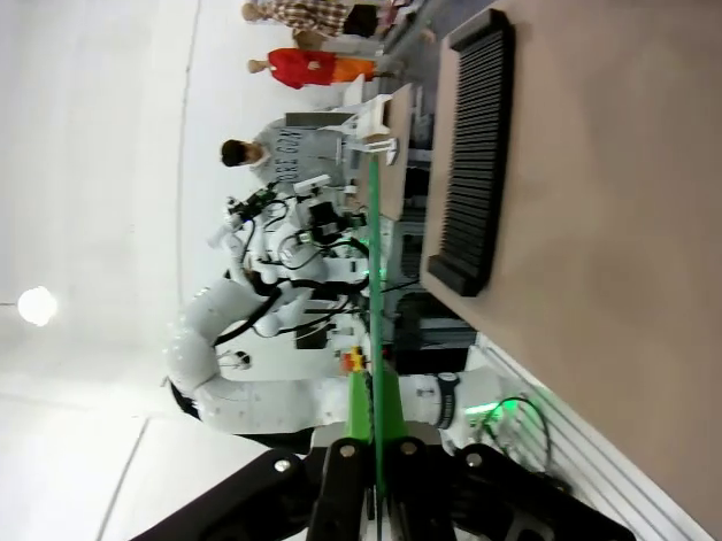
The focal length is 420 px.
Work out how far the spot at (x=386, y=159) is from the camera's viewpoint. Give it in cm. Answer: 194.9 centimetres
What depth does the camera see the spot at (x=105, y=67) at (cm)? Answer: 378.5 centimetres
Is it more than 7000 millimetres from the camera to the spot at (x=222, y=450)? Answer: no
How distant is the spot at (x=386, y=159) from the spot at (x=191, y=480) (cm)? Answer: 283.9 centimetres
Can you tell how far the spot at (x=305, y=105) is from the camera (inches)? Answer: 182.9 inches
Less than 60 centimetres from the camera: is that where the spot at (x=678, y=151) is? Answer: yes
